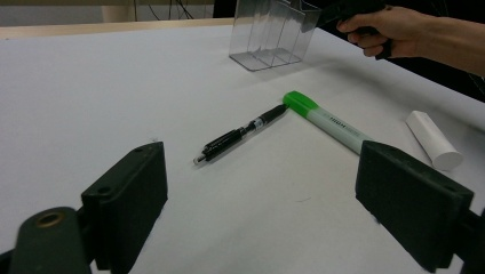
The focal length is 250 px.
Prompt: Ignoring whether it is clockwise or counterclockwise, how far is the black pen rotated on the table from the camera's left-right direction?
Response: approximately 48 deg

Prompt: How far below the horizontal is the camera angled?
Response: approximately 40 deg

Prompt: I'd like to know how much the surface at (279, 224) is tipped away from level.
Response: approximately 0 deg

